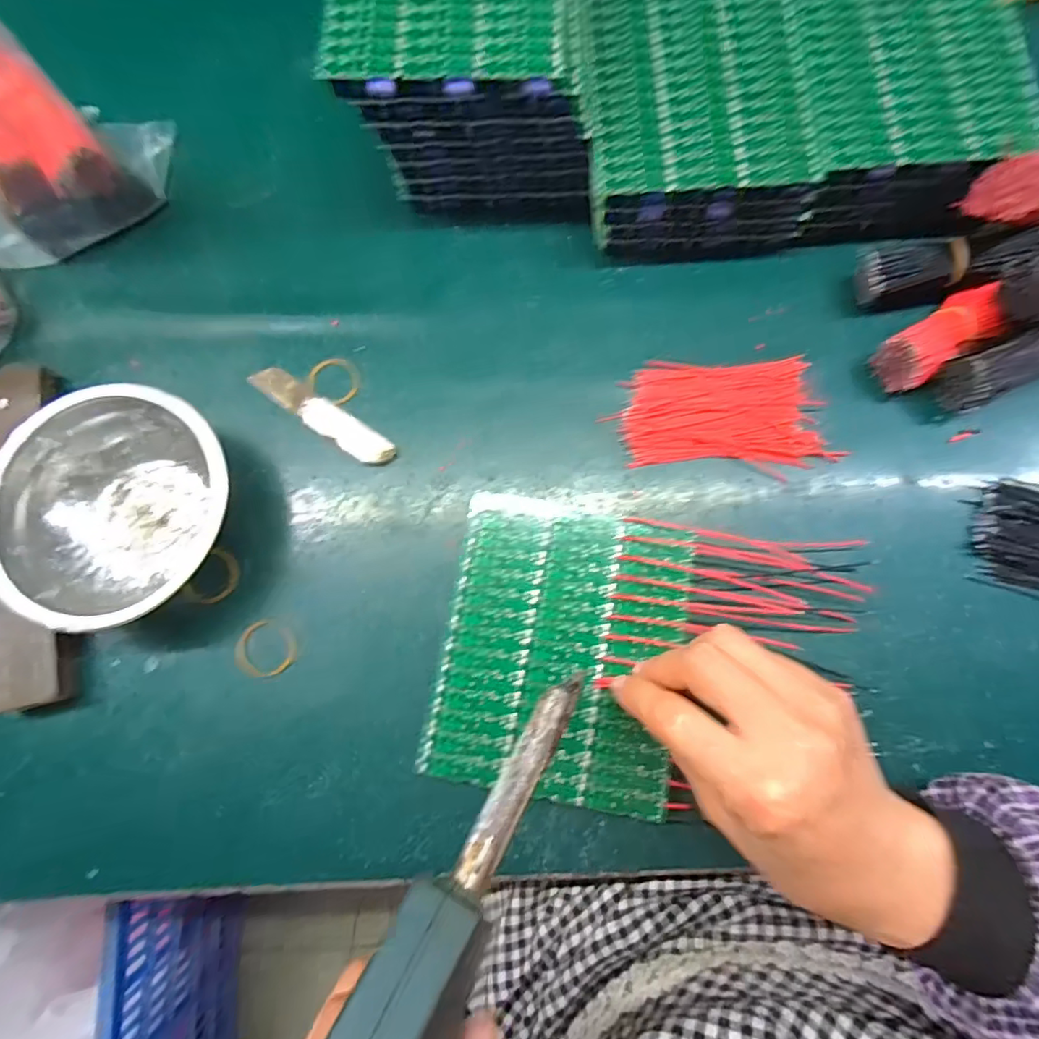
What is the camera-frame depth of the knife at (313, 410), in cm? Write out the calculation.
Edge pixels: (261, 370), (387, 462)
Actual span across the view ≈ 9.5 cm
Span in the image = √((387 - 261)² + (462 - 370)²) = 156 px
Focal length ≈ 540 px
Distance from the camera = focal length × actual span / span in the image = 540 × 9.5 / 156 = 32.9 cm
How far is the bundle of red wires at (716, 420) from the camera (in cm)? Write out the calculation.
Edge pixels: (615, 416), (811, 409)
Actual span across the view ≈ 11.6 cm
Span in the image = √((811 - 615)² + (416 - 409)²) = 196 px
Distance from the camera = focal length × actual span / span in the image = 540 × 11.6 / 196 = 32.0 cm
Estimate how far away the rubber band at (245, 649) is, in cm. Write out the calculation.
Edge pixels: (233, 650), (297, 650)
Actual span across the view ≈ 3.6 cm
Span in the image = 297 - 233 = 64 px
Distance from the camera = focal length × actual span / span in the image = 540 × 3.6 / 64 = 30.4 cm
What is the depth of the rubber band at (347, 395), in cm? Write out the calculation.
Edge pixels: (313, 366), (356, 395)
Actual span across the view ≈ 3.2 cm
Span in the image = √((356 - 313)² + (395 - 366)²) = 52 px
Distance from the camera = focal length × actual span / span in the image = 540 × 3.2 / 52 = 33.2 cm
